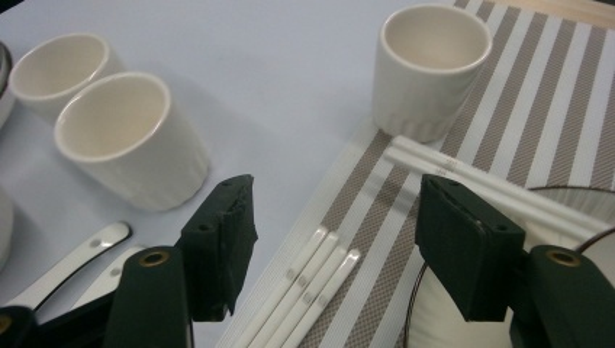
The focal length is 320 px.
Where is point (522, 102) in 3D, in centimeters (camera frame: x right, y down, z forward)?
(16.3, -5.4, 23.6)

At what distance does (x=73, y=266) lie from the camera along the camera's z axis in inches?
7.38

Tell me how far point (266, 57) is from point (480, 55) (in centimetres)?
17.7

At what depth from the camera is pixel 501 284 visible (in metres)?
0.070

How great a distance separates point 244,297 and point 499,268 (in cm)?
14.6

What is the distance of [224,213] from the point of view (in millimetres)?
75

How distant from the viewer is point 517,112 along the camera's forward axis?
0.232 metres

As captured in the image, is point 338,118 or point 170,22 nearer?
point 338,118

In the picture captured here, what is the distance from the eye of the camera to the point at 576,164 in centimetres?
20.7

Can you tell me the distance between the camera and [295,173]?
22.1cm

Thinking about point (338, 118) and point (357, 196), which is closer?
point (357, 196)

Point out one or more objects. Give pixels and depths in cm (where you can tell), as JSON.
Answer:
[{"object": "striped placemat", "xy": [509, 109], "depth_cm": 23.4}, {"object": "cup", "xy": [431, 68]}, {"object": "white chopsticks", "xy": [300, 290], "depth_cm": 17.5}]

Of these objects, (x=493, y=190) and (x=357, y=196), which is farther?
(x=357, y=196)

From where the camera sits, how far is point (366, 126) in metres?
0.237

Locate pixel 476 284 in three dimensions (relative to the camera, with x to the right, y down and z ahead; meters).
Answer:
(0.038, 0.025, 0.071)

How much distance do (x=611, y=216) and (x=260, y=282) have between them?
0.632 feet

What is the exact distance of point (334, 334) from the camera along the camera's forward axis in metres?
0.169

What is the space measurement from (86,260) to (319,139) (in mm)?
169
